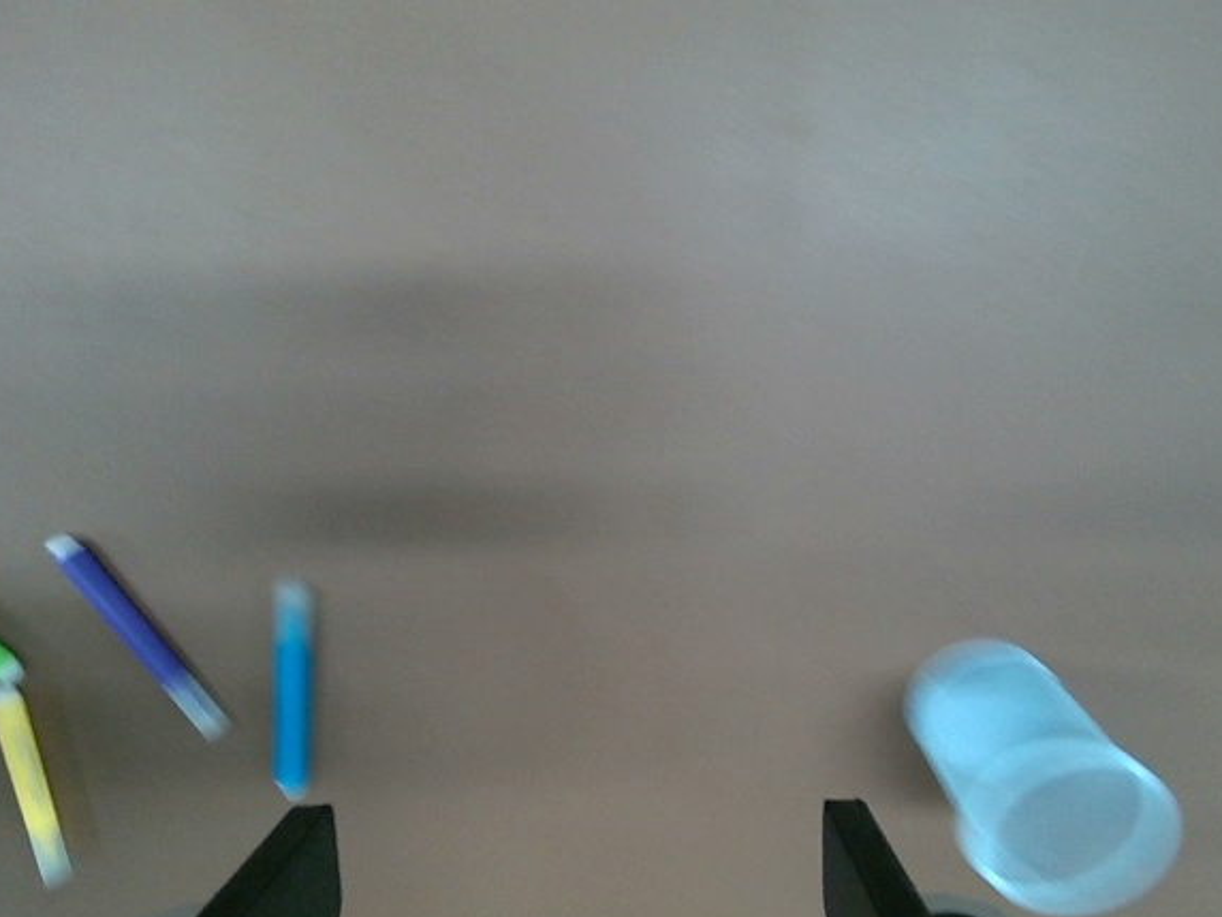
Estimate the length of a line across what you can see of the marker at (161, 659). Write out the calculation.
Actual span ≈ 14.2 cm
Edges: (56, 536), (223, 731)
Span in the image = √((223 - 56)² + (731 - 536)²) = 257 px
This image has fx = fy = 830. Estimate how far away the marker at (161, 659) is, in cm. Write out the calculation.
Distance from the camera = focal length · actual span / span in the image = 830 · 14.2 / 257 = 45.9 cm
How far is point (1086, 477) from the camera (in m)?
0.42
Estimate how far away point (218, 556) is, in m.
0.45
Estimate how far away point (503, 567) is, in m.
0.45
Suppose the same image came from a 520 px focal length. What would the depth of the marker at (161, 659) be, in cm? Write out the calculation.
Distance from the camera = focal length · actual span / span in the image = 520 · 14.2 / 257 = 28.7 cm
